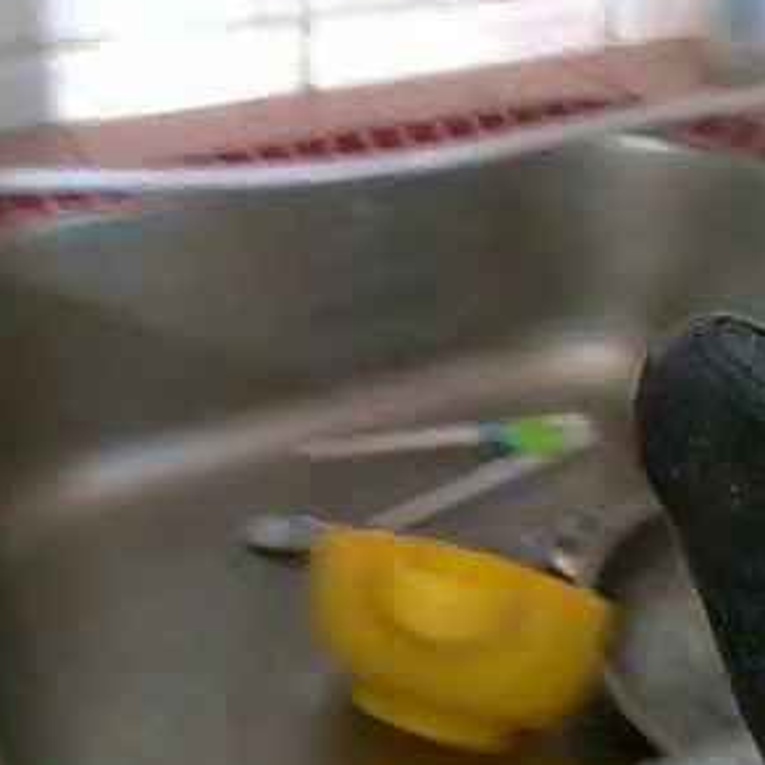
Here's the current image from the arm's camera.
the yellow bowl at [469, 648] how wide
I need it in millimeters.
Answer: 101 mm.
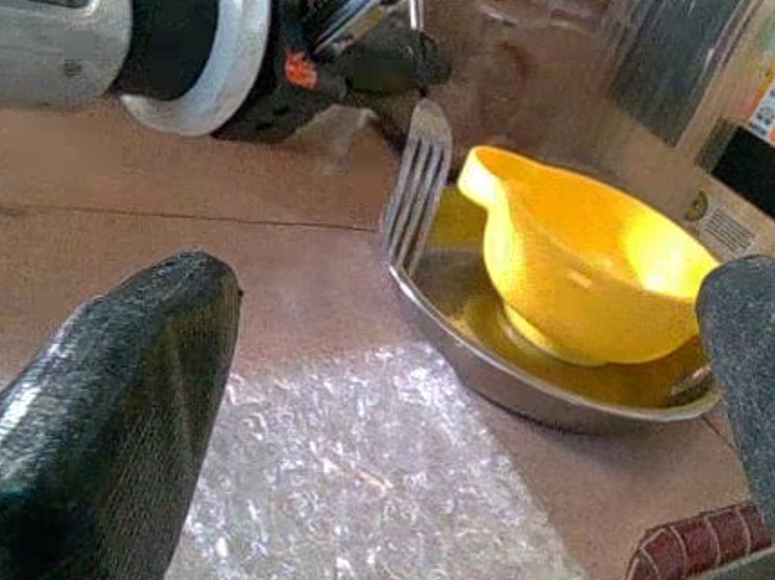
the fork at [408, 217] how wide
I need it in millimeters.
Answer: 20 mm.
